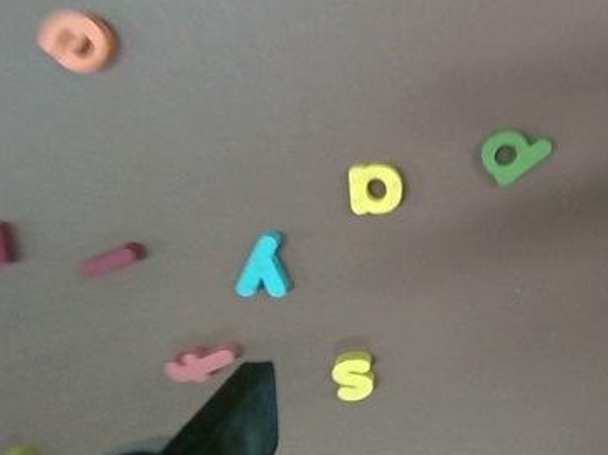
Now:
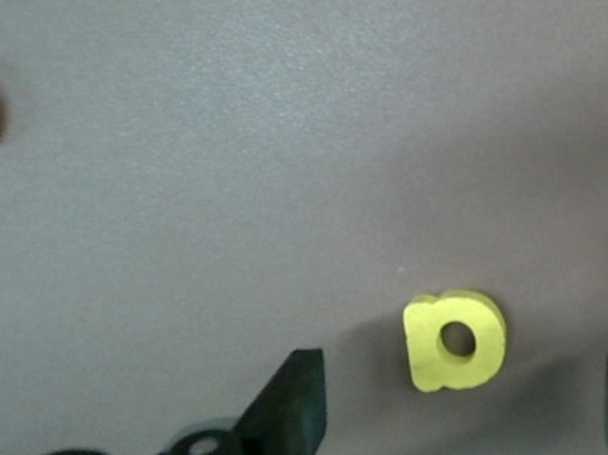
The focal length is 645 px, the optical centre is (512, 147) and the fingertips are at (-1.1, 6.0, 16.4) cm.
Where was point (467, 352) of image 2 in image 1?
[381, 195]
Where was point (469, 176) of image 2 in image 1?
[388, 103]
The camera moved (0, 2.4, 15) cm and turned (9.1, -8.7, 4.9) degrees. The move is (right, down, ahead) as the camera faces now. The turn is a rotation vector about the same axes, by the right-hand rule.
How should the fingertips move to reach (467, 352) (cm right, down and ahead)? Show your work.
Match in image 1: (381, 195)
Lens distortion: small
Corrected for the turn = (381, 195) rotated by (-9.1, 8.7, -4.9) degrees = (488, 305)
Shift in y = 305 - 352 = -47 px
Pixels from centre = 305 - 147 = 158 px
Depth = (focal length * move down - pixels from centre * move ahead) / shift = (645 * 2.4 - 158 * 15) / (-47) = (1548 - 2370) / (-47) = -822 / (-47) = 17.5 cm
Right of the camera = (x - centre x) * depth / focal length = (467 - 512) * 17.5 / 645 = -1.2 cm
Down from the camera = (y - centre y) * depth / focal length = (352 - 147) * 17.5 / 645 = 5.6 cm
From the fingertips = (right, down, depth) - fingertips = (-1.2, 5.6, 17.5) - (-1.1, 6.0, 16.4) = (-0.1, -0.4, 1.1) cm
Between the fingers? maybe
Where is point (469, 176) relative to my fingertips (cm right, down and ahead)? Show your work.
Match in image 1: (388, 103)
Lens distortion: small
Corrected for the turn = (388, 103) rotated by (-9.1, 8.7, -4.9) degrees = (488, 212)
Shift in y = 212 - 176 = 36 px
Pixels from centre = 212 - 147 = 65 px
Depth = (focal length * move down - pixels from centre * move ahead) / shift = (645 * 2.4 - 65 * 15) / 36 = (1548 - 975) / 36 = 573 / 36 = 15.9 cm
Right of the camera = (x - centre x) * depth / focal length = (469 - 512) * 15.9 / 645 = -1.1 cm
Down from the camera = (y - centre y) * depth / focal length = (176 - 147) * 15.9 / 645 = 0.7 cm
From the fingertips = (right, down, depth) - fingertips = (-1.1, 0.7, 15.9) - (-1.1, 6.0, 16.4) = (0.0, -5.3, -0.5) cm
Between the fingers? no
